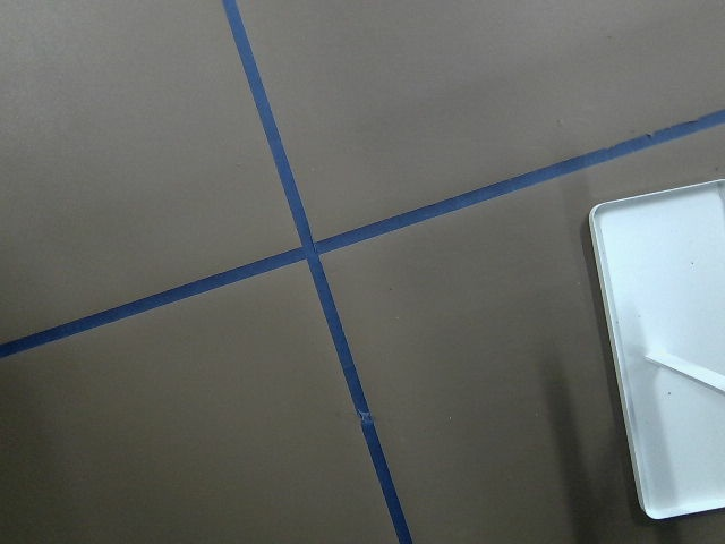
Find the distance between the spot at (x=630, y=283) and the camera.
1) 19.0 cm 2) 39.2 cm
2

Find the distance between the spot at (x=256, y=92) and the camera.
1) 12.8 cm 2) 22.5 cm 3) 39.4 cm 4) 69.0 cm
3

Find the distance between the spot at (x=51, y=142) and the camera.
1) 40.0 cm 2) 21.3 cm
1

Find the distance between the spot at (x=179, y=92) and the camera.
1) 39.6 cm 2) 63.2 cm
1

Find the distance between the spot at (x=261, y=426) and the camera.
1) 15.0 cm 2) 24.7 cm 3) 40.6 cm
3

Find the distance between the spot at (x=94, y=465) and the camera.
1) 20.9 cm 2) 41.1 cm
2

